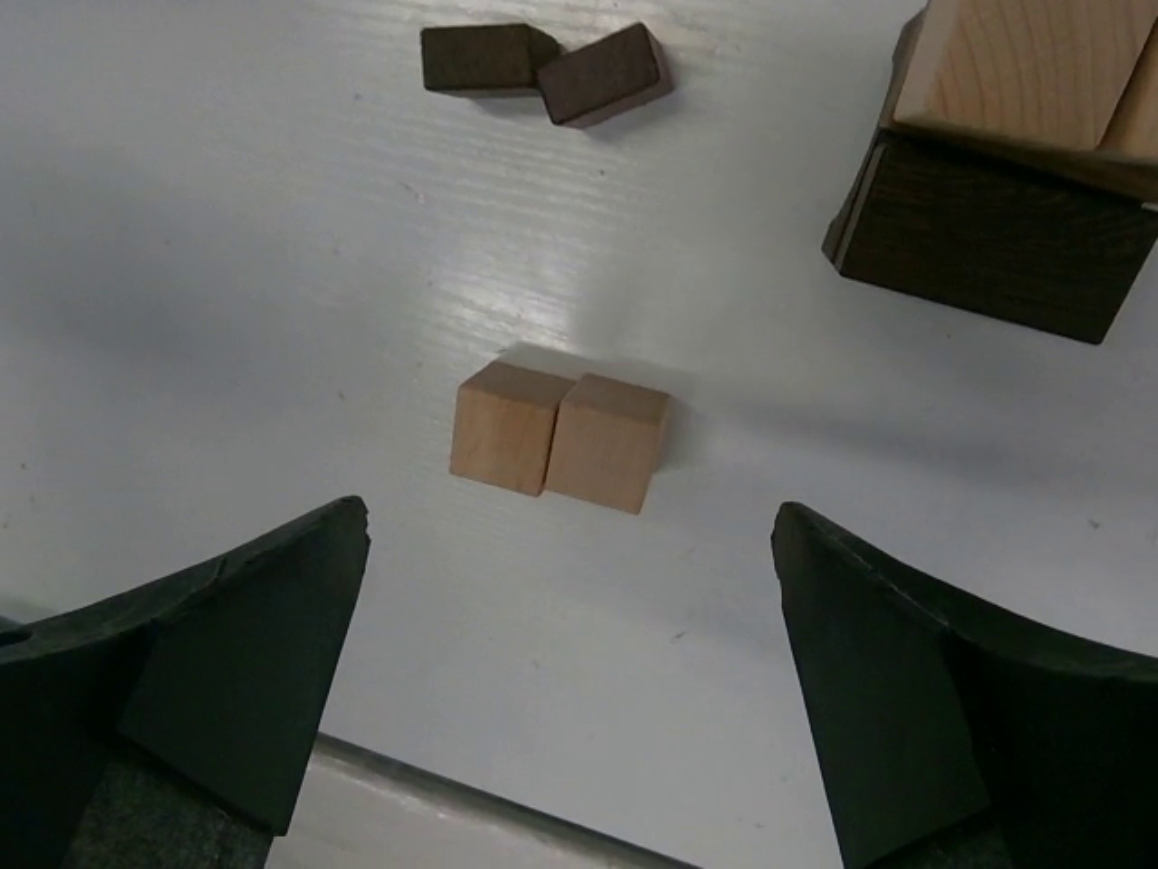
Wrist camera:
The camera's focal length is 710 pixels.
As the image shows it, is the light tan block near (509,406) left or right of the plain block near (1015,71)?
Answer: left
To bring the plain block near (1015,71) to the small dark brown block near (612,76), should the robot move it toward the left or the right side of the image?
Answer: left
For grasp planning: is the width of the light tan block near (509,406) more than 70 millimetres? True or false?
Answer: false
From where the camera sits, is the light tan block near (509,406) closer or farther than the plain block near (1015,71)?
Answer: farther
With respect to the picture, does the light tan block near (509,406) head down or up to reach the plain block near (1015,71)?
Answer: up
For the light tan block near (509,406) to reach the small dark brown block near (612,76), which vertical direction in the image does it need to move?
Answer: up
